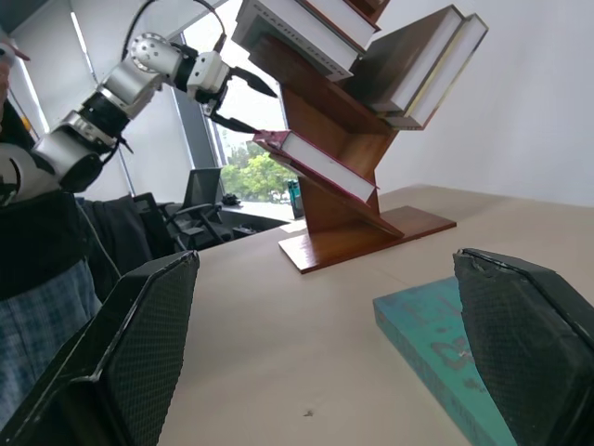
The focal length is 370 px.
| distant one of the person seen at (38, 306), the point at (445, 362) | the person seen at (38, 306) |
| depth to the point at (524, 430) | 7.0 centimetres |
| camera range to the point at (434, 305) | 35.2 centimetres |
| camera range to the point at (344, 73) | 47.2 centimetres |
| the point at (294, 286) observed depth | 52.7 centimetres |
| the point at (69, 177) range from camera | 49.2 centimetres |
